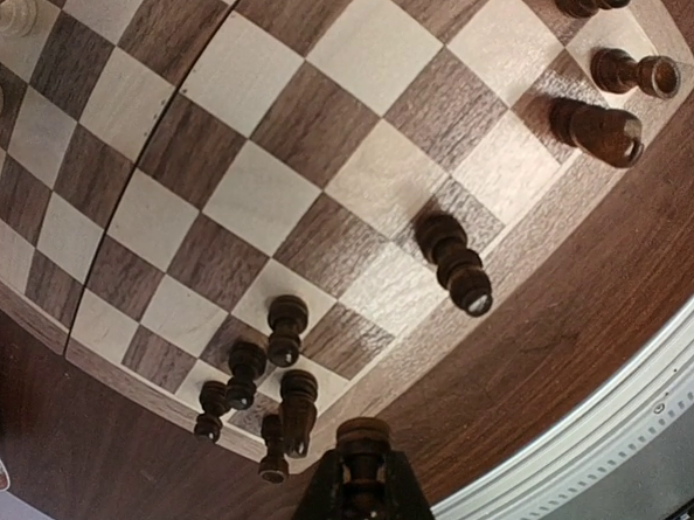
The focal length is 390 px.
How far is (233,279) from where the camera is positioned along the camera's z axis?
141mm

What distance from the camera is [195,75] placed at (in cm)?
10.8

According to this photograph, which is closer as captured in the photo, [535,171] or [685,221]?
[535,171]

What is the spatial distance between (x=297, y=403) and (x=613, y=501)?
15.48 inches

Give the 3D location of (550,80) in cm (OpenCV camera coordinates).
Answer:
(6.8, -6.0, 11.0)

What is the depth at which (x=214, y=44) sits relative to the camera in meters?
0.104

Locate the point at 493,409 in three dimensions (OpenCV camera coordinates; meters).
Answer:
(0.088, 0.090, 0.214)

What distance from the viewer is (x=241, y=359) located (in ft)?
0.488

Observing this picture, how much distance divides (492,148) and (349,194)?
50 mm

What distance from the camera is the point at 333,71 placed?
11.0 centimetres

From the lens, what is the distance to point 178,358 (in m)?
0.159

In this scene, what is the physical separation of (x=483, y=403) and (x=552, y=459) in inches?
4.23

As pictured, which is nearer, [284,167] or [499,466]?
[284,167]

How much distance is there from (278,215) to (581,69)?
11.7cm

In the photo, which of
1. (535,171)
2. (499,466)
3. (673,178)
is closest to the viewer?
(535,171)

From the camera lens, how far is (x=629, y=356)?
0.202m

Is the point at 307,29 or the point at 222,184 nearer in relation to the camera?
the point at 307,29

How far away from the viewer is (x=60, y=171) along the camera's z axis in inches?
4.70

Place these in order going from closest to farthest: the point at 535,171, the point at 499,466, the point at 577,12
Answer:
the point at 577,12 → the point at 535,171 → the point at 499,466

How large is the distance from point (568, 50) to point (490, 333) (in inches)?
5.33

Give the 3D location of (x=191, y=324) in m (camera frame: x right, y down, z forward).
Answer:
(-0.064, 0.026, 0.150)

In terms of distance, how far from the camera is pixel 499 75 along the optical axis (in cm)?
11.0

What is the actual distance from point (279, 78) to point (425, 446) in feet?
0.727
